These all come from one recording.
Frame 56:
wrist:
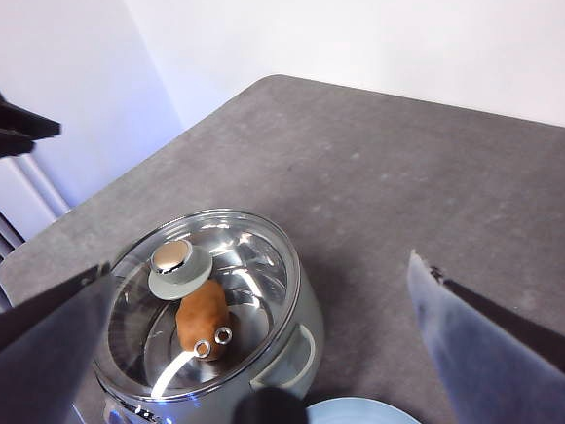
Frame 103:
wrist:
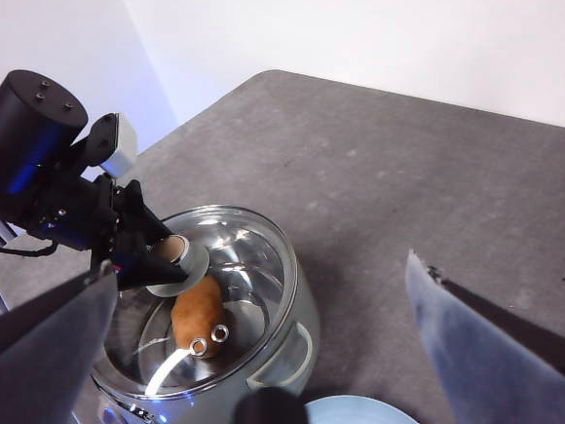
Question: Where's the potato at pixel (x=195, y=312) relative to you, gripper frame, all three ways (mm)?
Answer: 73 millimeters left, 221 millimeters down, 275 millimeters forward

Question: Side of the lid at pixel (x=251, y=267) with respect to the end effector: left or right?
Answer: left

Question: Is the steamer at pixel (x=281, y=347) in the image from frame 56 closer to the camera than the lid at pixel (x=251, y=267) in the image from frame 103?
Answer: yes

